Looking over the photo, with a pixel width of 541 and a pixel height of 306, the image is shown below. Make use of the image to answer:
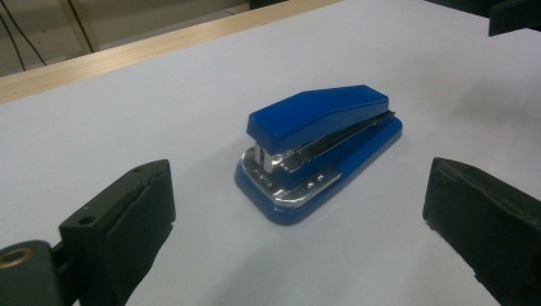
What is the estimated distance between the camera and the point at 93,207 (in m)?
0.065

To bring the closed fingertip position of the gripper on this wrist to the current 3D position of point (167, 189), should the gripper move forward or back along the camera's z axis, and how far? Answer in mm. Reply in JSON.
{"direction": "back", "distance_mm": 24}

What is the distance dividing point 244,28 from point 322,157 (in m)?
0.308

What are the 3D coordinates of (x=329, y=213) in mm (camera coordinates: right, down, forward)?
(37, 38, 169)

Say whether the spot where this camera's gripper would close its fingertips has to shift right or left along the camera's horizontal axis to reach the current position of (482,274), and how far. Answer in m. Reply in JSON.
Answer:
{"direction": "right", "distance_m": 0.045}

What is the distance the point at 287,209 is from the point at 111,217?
0.358 ft

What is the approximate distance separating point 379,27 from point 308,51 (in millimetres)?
131

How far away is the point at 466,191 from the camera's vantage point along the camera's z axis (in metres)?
0.075

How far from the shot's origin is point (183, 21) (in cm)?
143.5

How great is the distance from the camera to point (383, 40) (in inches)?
13.64

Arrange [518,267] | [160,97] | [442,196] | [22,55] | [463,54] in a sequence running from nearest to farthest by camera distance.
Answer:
[518,267] < [442,196] < [160,97] < [463,54] < [22,55]

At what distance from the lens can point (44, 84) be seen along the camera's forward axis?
29.3 cm

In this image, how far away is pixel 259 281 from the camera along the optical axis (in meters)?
0.140

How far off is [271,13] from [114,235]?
0.467 m

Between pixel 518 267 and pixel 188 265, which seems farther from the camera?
pixel 188 265

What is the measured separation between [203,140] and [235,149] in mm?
27

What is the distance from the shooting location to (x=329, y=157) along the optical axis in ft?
0.588

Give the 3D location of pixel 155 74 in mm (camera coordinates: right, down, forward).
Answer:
(-114, -78, 275)

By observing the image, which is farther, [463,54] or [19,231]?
[463,54]

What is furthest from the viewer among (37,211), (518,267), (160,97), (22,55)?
(22,55)

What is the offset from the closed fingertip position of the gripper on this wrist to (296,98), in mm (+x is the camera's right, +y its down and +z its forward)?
(5, -37, 43)

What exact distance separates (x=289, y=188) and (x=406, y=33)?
12.40 inches

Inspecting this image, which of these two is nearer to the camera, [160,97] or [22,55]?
[160,97]

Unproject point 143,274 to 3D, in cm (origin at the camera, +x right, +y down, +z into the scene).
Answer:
(-3.4, 3.3, 7.4)

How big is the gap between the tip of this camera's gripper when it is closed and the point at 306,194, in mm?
52

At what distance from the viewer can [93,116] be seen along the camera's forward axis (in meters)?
0.227

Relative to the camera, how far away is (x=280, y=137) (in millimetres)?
135
